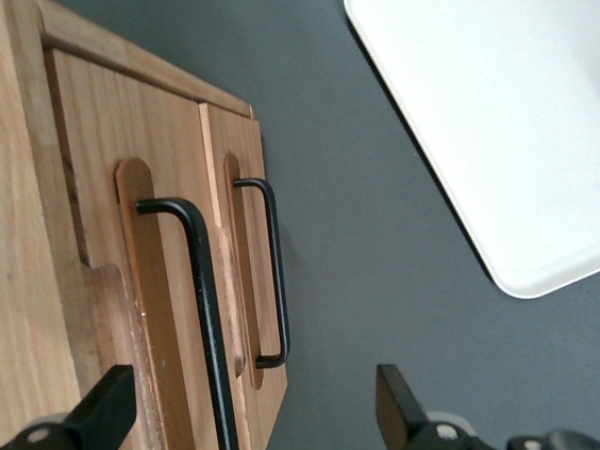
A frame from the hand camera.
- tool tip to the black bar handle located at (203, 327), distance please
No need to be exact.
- 0.06 metres
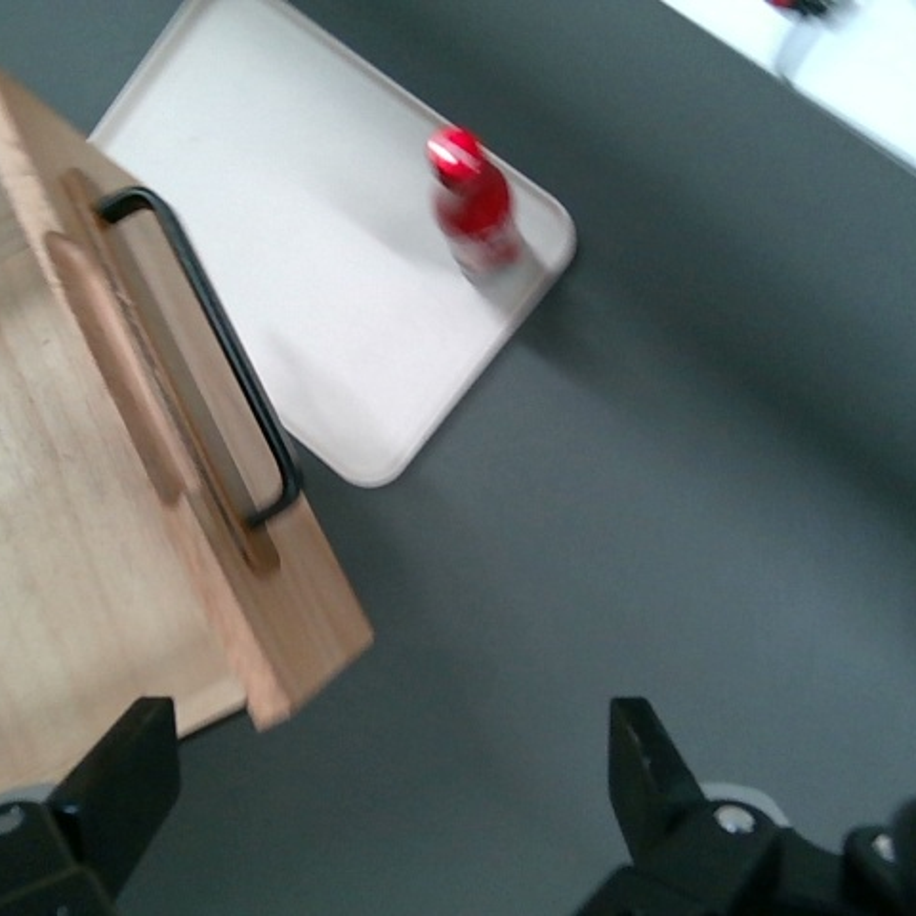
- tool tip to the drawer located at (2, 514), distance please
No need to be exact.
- 0.30 metres
